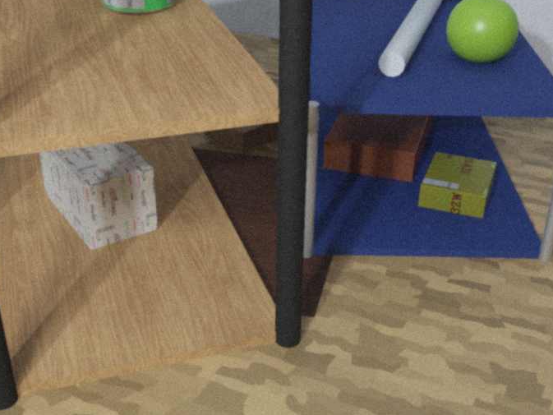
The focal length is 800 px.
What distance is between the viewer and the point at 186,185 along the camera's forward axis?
879 mm

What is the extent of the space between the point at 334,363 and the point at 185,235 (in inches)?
8.70

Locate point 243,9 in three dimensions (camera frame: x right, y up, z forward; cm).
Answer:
(-5.4, 32.8, 132.8)

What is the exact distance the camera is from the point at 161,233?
795mm

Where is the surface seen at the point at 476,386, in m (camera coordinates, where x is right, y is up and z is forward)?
(0.159, -0.142, 0.630)

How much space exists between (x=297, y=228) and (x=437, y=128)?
46.4cm

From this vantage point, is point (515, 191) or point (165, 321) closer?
point (165, 321)

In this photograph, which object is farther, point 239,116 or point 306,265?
point 306,265

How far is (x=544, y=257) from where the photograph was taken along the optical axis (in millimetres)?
774

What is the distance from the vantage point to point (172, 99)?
574mm

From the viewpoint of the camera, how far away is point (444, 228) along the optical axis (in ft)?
2.666

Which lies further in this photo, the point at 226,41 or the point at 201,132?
the point at 201,132

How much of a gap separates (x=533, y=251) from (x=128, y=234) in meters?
0.396

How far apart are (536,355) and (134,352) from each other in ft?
1.088

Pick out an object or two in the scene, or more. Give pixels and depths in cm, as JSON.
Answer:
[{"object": "box", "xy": [458, 185], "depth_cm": 83.5}, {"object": "hammer", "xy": [421, 11], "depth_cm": 85.2}]

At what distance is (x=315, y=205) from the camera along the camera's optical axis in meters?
0.849

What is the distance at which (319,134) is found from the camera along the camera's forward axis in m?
0.996

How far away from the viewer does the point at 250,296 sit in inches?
27.96
